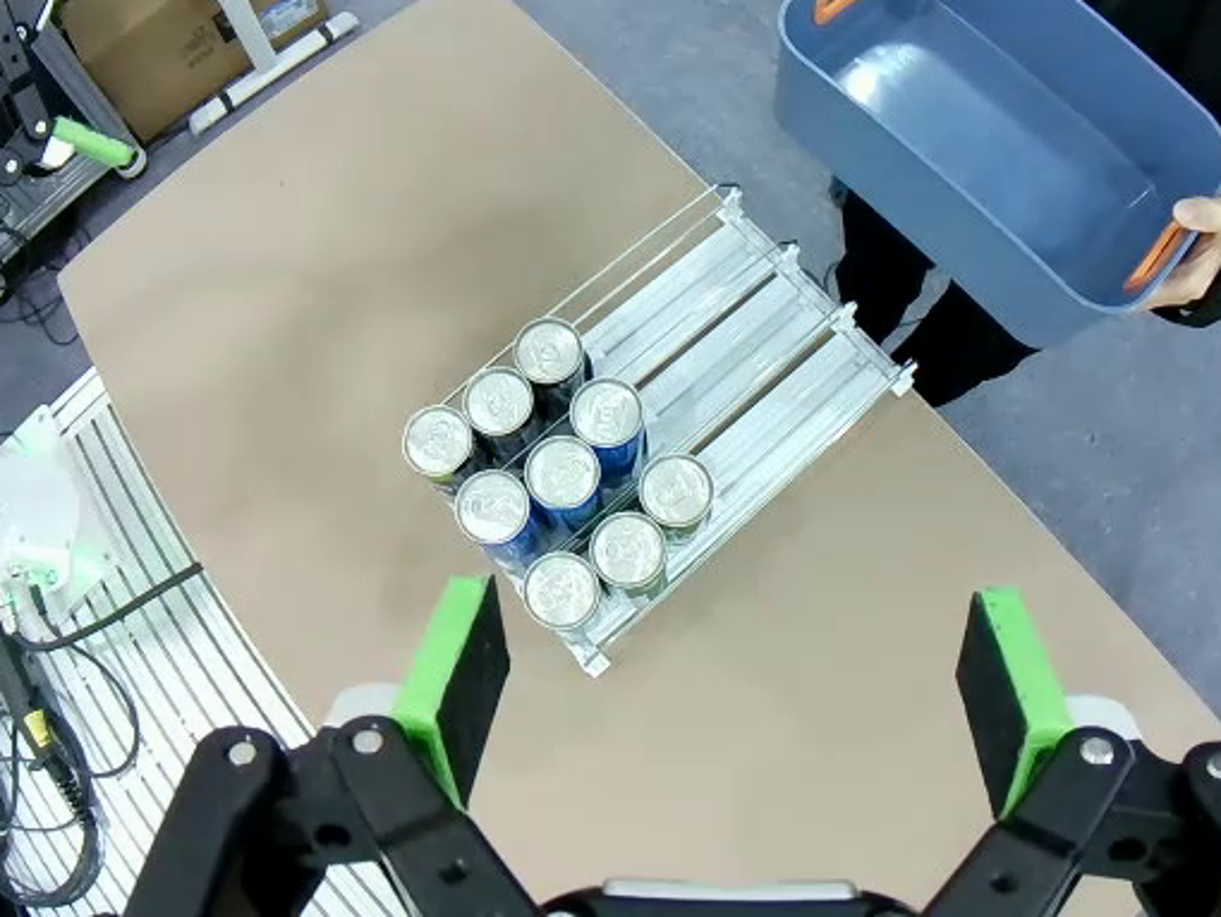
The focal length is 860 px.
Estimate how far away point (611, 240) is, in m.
0.798
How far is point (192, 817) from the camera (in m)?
0.073
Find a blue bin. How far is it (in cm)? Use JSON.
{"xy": [951, 80], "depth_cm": 60.2}
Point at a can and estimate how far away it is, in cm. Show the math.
Position in the image: (676, 480)
Opposite edges: (649, 463), (703, 518)
Size in the image = √((703 - 649)² + (518 - 463)²) = 77 px
True size ≈ 5.2 cm
Distance from the camera = focal length · true size / size in the image = 860 · 5.2 / 77 = 58.1 cm
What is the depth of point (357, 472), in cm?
70.6
